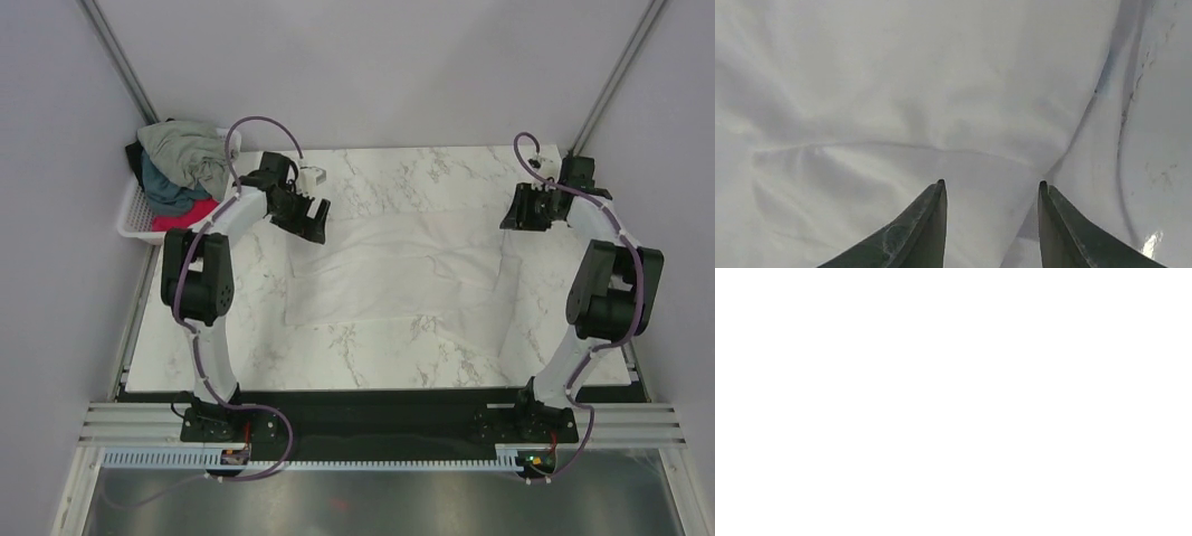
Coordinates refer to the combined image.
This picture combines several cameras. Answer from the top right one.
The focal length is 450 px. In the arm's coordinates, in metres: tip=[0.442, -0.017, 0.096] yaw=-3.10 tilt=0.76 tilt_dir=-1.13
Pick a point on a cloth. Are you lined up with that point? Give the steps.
Cloth: at (864, 31)
Spot straight below the gripper: (1045, 149)
Error right in the picture ≈ -0.103 m
Error up in the picture ≈ 0.060 m
Picture right, in the arm's axes = (cos(yaw), sin(yaw)) = (cos(-3.10), sin(-3.10)) = (-0.999, -0.042)
Picture up, in the arm's axes = (-sin(yaw), cos(yaw)) = (0.042, -0.999)
Move = error right · picture right + error up · picture up = -0.103 · (-0.999, -0.042) + 0.060 · (0.042, -0.999) = (0.105, -0.056) m
New position = tip + move = (0.442, -0.017) + (0.105, -0.056) = (0.547, -0.073) m
Distance to move = √(0.105² + (-0.056)²) = 0.119 m
Lined up (within 0.02 m)? 0.119 ≥ 0.02, so no
